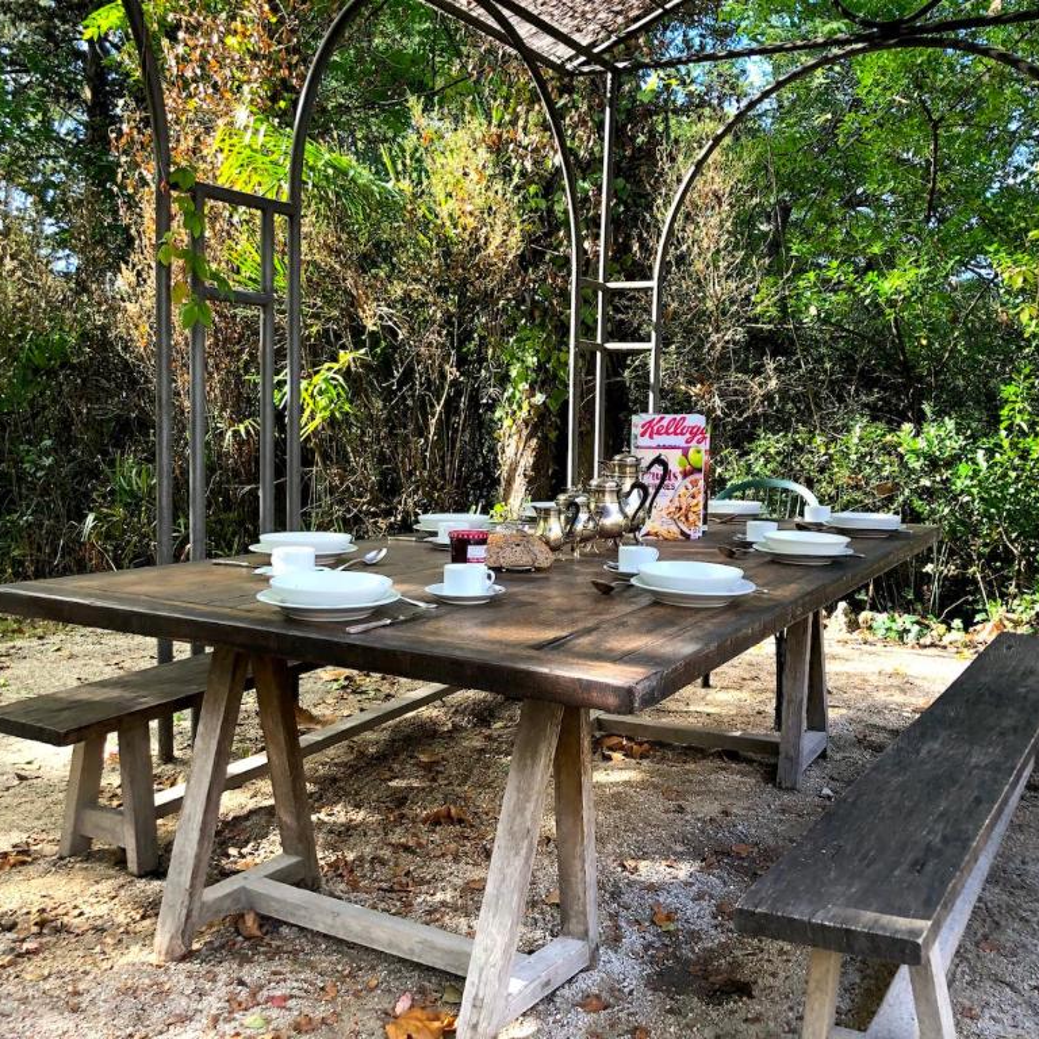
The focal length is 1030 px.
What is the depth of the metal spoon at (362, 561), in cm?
250.4
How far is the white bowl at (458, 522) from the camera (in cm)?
302.7
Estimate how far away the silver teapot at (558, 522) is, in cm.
273.6
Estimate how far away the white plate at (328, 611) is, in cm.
180.5
